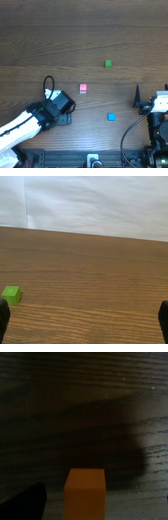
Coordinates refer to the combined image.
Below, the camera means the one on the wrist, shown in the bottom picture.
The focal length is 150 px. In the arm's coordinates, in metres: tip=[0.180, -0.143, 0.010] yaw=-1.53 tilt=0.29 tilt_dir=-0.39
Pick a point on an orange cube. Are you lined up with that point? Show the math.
Orange cube: at (85, 492)
Where the gripper would land: (105, 492)
Gap right in the image ≈ -0.012 m
Gap up in the image ≈ 0.007 m
Image right, in the arm's axes = (cos(yaw), sin(yaw)) = (cos(-1.53), sin(-1.53)) = (0.041, -0.999)
Image up, in the arm's axes = (-sin(yaw), cos(yaw)) = (0.999, 0.041)
Move = gap right · image right + gap up · image up = -0.012 · (0.041, -0.999) + 0.007 · (0.999, 0.041) = (0.007, 0.012) m
New position = tip + move = (0.180, -0.143) + (0.007, 0.012) = (0.187, -0.131) m
Distance to move = √(0.007² + 0.012²) = 0.014 m
Lined up (within 0.02 m)? 0.014 < 0.02, so yes
